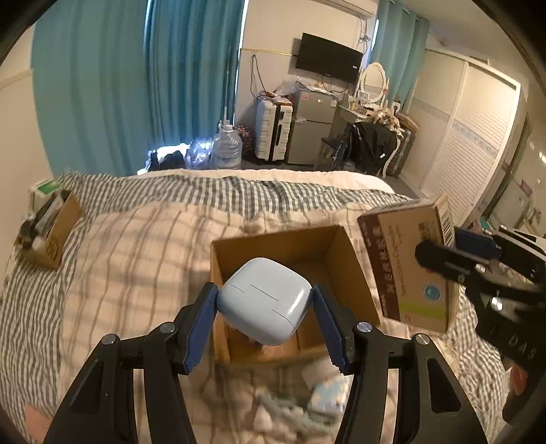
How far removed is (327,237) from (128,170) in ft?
5.636

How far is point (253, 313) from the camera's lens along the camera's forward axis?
99 mm

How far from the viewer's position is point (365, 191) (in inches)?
22.79

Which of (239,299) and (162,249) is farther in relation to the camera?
(162,249)

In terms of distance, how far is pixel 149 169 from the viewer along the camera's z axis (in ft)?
5.580

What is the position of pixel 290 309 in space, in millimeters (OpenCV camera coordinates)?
(13, 38, 101)

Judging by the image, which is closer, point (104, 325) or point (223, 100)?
point (104, 325)

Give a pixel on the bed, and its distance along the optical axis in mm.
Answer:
[130, 246], 326 mm

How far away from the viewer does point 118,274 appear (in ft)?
0.954

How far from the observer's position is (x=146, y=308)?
27.5cm

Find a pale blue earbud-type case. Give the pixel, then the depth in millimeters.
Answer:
(264,301), 104 millimeters

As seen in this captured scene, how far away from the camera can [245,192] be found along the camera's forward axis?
1.783 feet

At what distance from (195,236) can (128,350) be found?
0.345 metres

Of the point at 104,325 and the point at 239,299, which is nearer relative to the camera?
the point at 239,299

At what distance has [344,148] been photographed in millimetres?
1323

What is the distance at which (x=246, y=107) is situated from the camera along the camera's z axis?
1.951 meters

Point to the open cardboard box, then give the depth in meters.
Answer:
[355, 273], 0.302 meters

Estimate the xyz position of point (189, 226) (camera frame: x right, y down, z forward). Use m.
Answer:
(-0.148, -0.014, 0.399)

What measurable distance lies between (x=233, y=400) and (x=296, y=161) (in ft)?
6.992

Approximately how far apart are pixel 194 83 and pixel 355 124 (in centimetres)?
161.6
